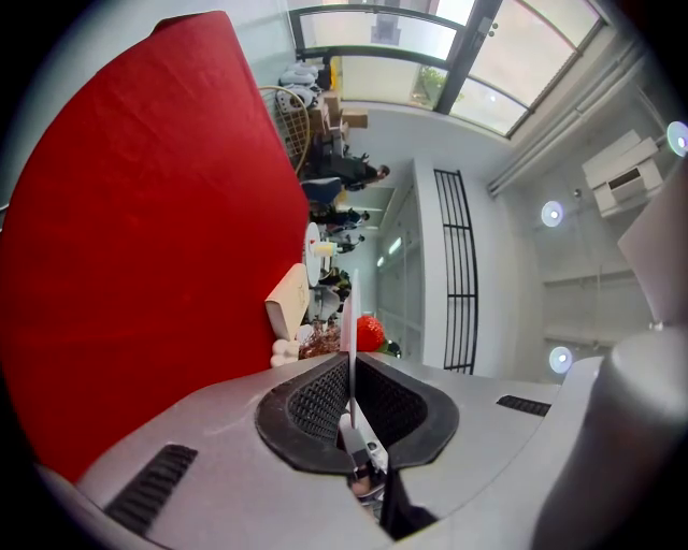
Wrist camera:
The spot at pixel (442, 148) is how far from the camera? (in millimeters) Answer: 2751 mm.
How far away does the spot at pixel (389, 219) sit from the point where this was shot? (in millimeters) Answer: 5585 mm.
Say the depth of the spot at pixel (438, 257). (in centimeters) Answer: 291.6 cm.
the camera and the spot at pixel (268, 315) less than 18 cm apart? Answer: No.
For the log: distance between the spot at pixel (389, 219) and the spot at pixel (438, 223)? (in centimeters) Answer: 275.4 cm.
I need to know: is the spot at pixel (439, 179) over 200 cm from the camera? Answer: Yes.
